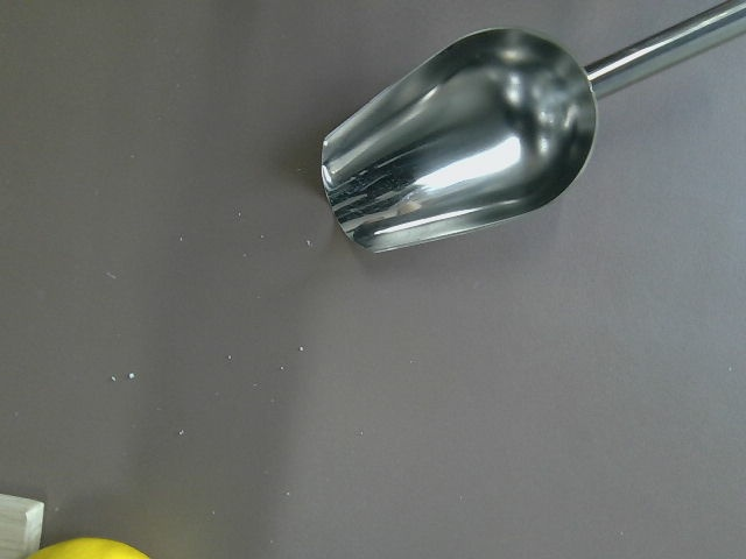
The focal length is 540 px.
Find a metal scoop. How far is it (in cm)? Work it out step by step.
Pixel: (462, 140)
Endpoints: (514, 29), (564, 189)
Size in the image = √((564 - 514)² + (189 - 29)²) = 168 px
Actual size ≈ 8.5 cm
Distance from the camera = focal length × actual size / size in the image = 540 × 8.5 / 168 = 27.3 cm
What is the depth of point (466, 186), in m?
0.290
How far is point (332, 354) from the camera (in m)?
0.320
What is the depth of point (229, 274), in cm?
32.0
